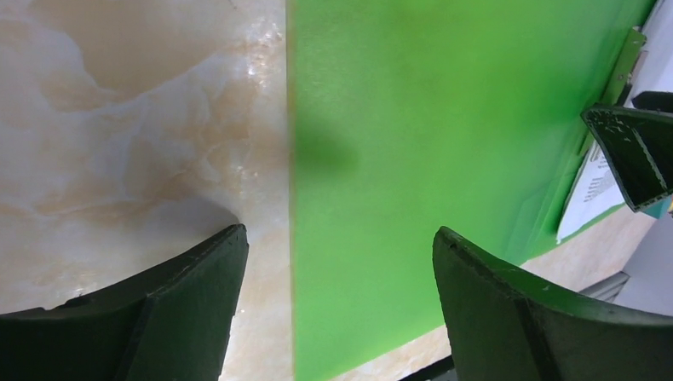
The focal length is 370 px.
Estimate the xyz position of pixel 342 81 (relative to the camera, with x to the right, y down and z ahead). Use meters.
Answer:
(0.002, -0.043, 0.145)

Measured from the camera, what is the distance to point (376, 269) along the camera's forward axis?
0.717 feet

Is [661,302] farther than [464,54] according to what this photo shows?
Yes

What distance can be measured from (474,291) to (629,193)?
8.44 inches

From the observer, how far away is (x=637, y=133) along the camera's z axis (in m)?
0.238

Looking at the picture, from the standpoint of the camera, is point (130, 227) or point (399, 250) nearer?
point (130, 227)

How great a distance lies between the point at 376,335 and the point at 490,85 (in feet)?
0.583

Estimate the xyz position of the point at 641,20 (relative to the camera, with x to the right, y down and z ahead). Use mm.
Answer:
(213, -119, 255)

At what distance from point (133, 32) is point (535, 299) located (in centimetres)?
12.0

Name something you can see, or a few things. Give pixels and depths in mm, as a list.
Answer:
- files (595, 188): 343 mm
- green cover (411, 137): 182 mm

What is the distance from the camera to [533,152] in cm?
25.8

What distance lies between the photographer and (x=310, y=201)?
0.164 m

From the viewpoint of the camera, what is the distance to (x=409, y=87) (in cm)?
16.5

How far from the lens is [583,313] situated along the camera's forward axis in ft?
0.214

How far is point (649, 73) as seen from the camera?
292 mm

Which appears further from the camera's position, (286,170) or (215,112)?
(286,170)

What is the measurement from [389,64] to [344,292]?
0.127 meters

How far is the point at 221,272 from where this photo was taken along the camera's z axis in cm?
12.0
